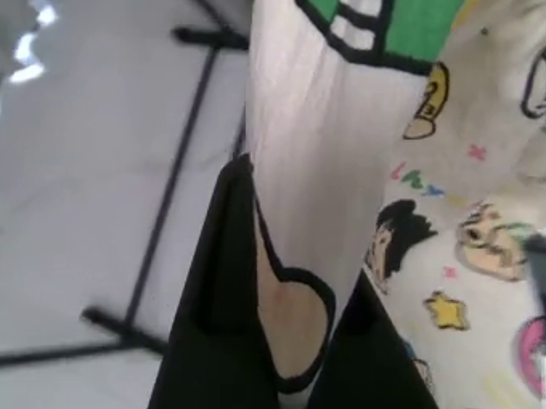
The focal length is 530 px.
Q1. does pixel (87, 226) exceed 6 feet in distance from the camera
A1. No.

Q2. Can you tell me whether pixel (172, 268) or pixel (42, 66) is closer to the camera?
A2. Pixel (172, 268).

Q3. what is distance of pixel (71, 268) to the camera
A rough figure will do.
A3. ~4 feet.

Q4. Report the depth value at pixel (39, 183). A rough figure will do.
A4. ~4 feet.

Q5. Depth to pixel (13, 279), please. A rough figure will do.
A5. ~4 feet.

